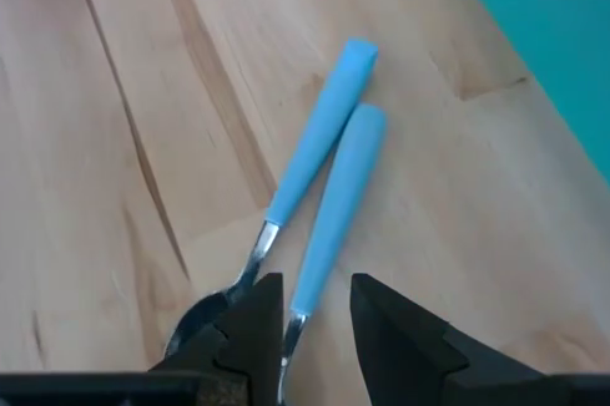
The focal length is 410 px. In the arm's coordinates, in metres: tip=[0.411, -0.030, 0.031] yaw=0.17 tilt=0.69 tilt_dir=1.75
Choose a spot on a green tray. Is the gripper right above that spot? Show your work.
Green tray: at (609, 105)
Going straight down, the gripper lands at: (312, 304)
Error right in the picture ≈ 0.110 m
Error up in the picture ≈ 0.069 m
Picture right, in the arm's axes = (cos(yaw), sin(yaw)) = (cos(0.17), sin(0.17)) = (0.986, 0.169)
Picture up, in the arm's axes = (-sin(yaw), cos(yaw)) = (-0.169, 0.986)
Move = error right × picture right + error up × picture up = 0.110 × (0.986, 0.169) + 0.069 × (-0.169, 0.986) = (0.097, 0.087) m
Goal = tip + move = (0.411, -0.030) + (0.097, 0.087) = (0.508, 0.057) m
Length of the move = √(0.097² + 0.087²) = 0.130 m
Lined up (within 0.02 m)? 0.130 ≥ 0.02, so no
